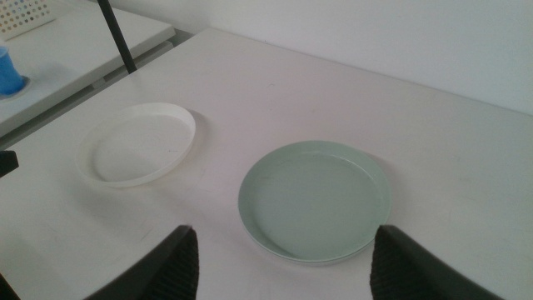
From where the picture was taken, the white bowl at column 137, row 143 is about twenty-four inches away.
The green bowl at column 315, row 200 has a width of seven inches.
